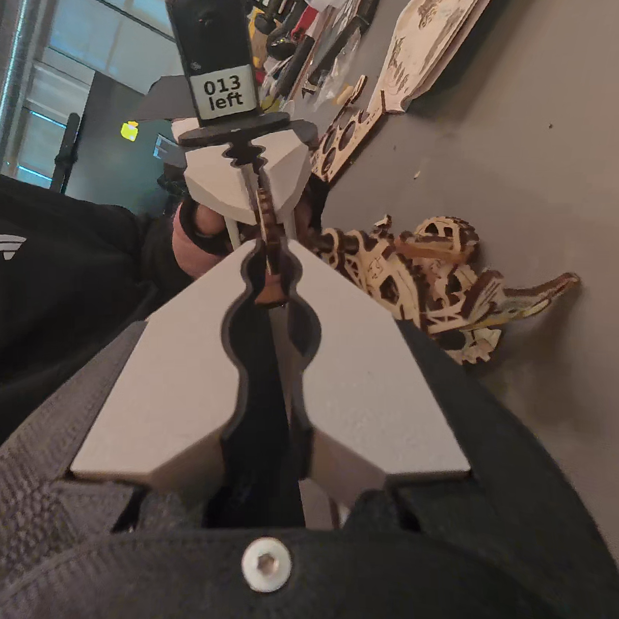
What's the depth of the point at (x=117, y=198) in this frame in cm? Reply in plain English.
The distance between the lens and the point at (x=117, y=198) is 378.2 centimetres.

Where along the depth axis is the point at (x=177, y=239), counting from the camera in cm? Reply in plain English.
The point at (x=177, y=239) appears at a camera distance of 27.7 centimetres.

Length of the straight line joining the point at (x=583, y=328) and the point at (x=117, y=198) in cm? Reply in plain English.
The 3D distance between the point at (x=583, y=328) and the point at (x=117, y=198) comes to 428.3 centimetres.

The point at (x=537, y=219) is how far from the point at (x=614, y=508) in cm? Reply in plain English.
The segment joining the point at (x=614, y=508) and the point at (x=537, y=219) has a length of 10.9 centimetres.

depth of the point at (x=596, y=95) relative to the point at (x=614, y=508), how much more
Use cm. Reply in plain English.
In this image, the point at (x=596, y=95) is behind the point at (x=614, y=508) by roughly 5.0 centimetres.

Calculate the distance from the point at (x=218, y=108) to the point at (x=596, y=95). Use cm. Reply in plain English.
distance from the point at (x=218, y=108) to the point at (x=596, y=95) is roughly 20.8 centimetres

camera to the point at (x=537, y=219) longer than camera to the point at (x=218, y=108)?
No.

